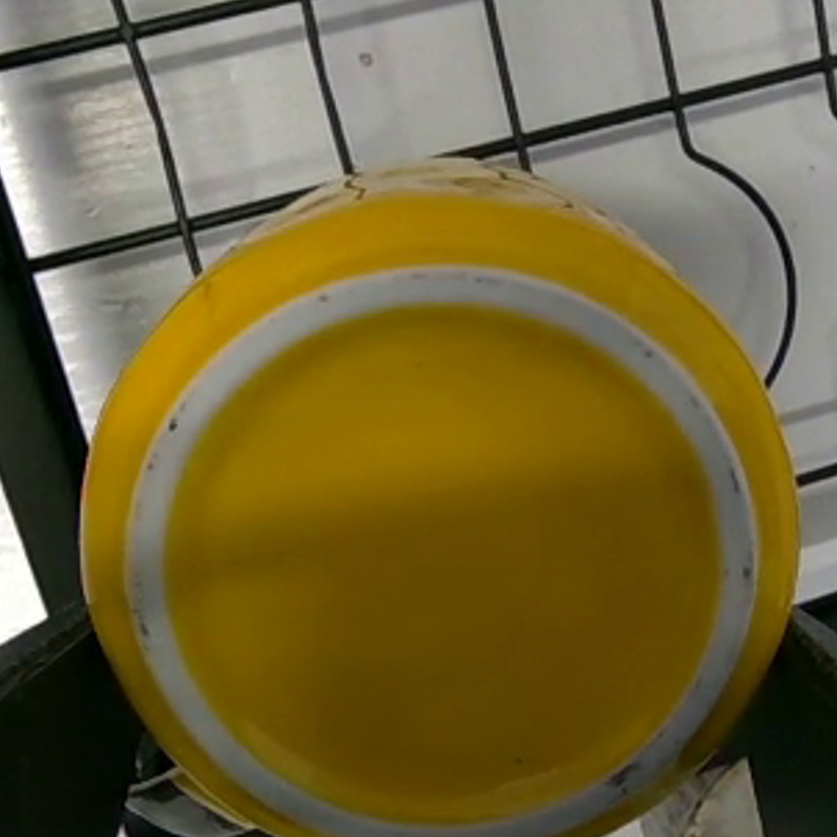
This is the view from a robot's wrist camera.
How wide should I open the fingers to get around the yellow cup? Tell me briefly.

Maybe 77 mm.

